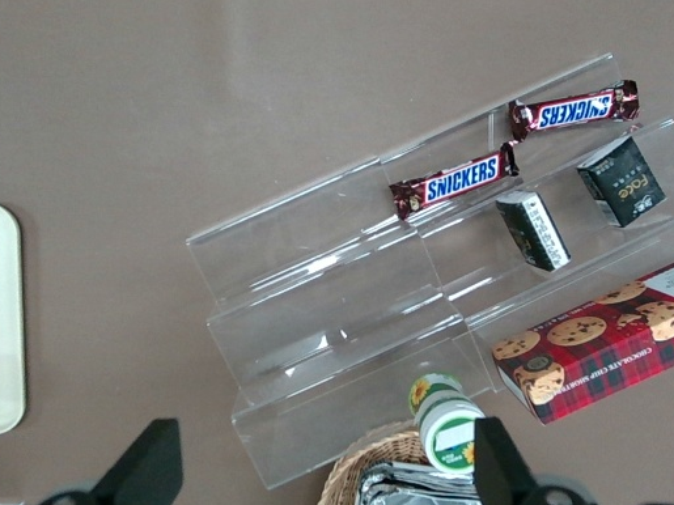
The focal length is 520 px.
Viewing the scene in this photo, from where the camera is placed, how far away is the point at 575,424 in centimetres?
61.2

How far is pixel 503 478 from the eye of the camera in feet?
0.361

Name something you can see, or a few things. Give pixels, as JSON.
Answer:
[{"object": "clear stepped stand", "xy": [462, 314]}]

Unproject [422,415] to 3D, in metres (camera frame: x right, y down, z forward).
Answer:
(0.062, 0.118, 0.376)

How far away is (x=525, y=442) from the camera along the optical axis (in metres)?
0.619

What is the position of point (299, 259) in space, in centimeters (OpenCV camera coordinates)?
(-4.2, 0.8, 57.9)

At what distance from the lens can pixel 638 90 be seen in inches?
20.98

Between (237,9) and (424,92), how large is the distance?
21.4 centimetres

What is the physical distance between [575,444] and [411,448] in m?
0.202

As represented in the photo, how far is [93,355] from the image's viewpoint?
0.596 metres

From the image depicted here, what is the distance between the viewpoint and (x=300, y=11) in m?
0.547

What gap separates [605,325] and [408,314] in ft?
0.670

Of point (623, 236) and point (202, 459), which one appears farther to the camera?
point (202, 459)

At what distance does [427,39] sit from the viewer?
0.553 m

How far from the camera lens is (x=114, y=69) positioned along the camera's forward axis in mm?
556

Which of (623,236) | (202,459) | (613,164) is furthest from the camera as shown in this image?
(202,459)

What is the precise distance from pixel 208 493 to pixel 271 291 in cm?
25.5

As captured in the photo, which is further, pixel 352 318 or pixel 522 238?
pixel 352 318
